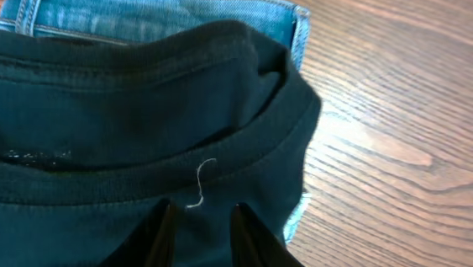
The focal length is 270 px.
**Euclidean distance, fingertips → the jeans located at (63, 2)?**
The Euclidean distance from the gripper fingertips to the jeans located at (63, 2) is 14.0 cm.

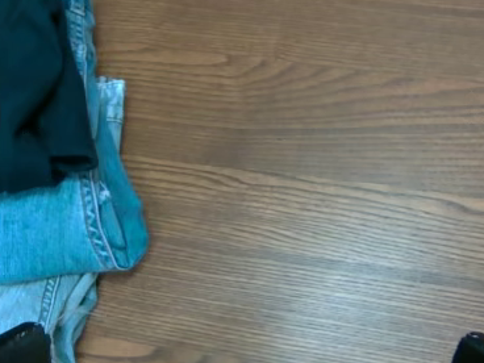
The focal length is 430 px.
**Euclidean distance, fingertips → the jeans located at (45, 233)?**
The Euclidean distance from the gripper fingertips to the jeans located at (45, 233) is 25.3 cm.

